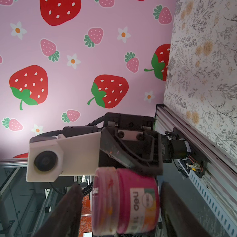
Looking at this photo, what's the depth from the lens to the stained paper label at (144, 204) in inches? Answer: About 3.2 inches from the camera.
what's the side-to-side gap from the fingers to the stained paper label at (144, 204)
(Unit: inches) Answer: Should be 0.5 inches to the right.
